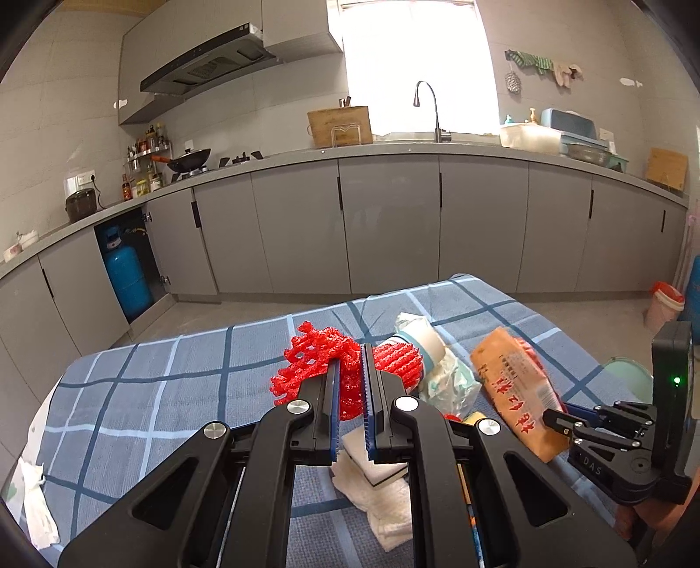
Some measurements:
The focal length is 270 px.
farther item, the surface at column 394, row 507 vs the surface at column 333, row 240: The surface at column 333, row 240
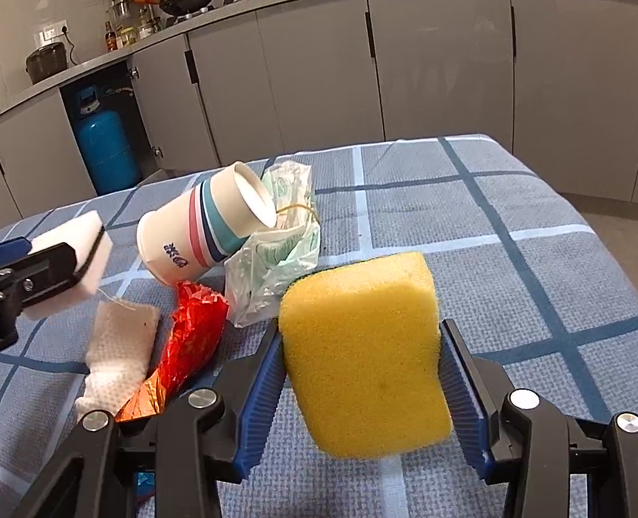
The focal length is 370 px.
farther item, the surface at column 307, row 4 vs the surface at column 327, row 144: The surface at column 327, row 144
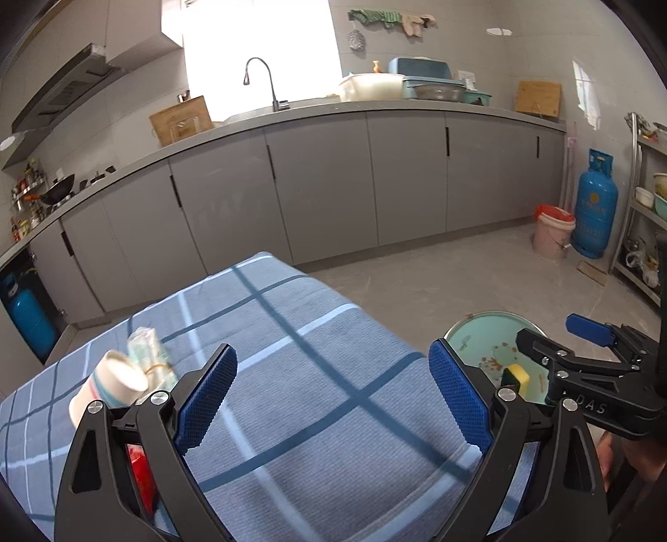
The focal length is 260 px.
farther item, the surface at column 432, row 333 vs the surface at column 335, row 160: The surface at column 335, row 160
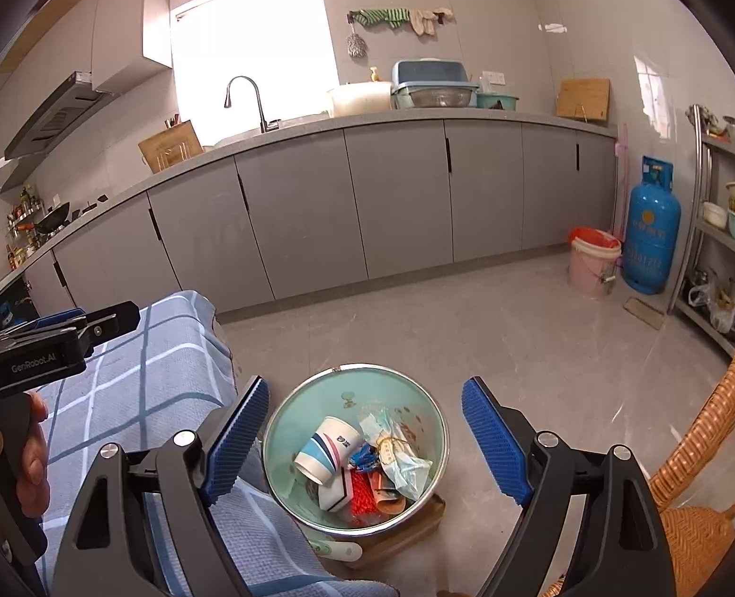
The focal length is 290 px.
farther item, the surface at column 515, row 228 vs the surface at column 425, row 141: The surface at column 515, row 228
